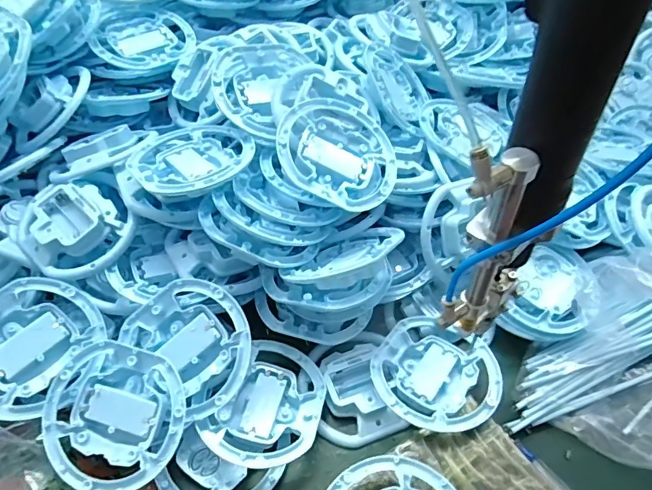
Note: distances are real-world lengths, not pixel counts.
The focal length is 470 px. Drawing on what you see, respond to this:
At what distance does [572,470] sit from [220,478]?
277mm

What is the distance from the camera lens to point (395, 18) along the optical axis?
562 mm

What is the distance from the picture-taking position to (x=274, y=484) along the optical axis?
0.36 meters

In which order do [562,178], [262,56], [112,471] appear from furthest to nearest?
[262,56] > [112,471] > [562,178]

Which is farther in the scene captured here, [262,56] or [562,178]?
[262,56]

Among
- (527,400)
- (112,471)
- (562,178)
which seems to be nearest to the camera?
(562,178)

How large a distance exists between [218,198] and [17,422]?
0.714ft

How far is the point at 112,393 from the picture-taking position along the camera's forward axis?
13.90 inches

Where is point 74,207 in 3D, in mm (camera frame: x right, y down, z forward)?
(-219, -32, 413)

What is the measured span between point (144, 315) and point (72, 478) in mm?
122

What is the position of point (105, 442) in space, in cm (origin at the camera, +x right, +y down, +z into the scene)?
(-16.1, 14.5, 34.7)

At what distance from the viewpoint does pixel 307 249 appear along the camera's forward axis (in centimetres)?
40.7

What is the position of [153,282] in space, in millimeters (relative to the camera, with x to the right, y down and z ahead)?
(-150, 33, 412)

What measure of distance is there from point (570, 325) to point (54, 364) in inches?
16.86

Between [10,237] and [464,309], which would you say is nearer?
[464,309]

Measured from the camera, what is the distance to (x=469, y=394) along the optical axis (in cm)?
38.9

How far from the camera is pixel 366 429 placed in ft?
1.26

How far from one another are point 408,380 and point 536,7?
0.30 meters

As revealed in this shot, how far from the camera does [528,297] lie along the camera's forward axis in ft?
1.42

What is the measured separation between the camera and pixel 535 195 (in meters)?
0.24

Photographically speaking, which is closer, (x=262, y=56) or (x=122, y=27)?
(x=262, y=56)

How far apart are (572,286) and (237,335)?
0.30 meters

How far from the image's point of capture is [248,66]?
0.44 metres
